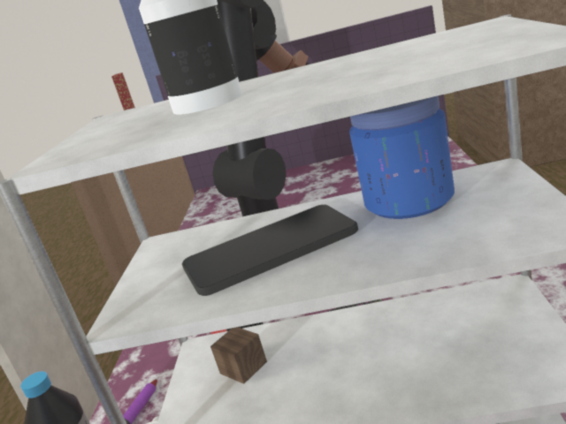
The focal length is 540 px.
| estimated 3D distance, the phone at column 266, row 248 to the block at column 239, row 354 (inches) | 5.1 |
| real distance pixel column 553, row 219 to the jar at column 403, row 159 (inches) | 4.9 |
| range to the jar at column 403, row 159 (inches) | 18.0 |
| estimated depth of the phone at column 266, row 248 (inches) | 18.9 |
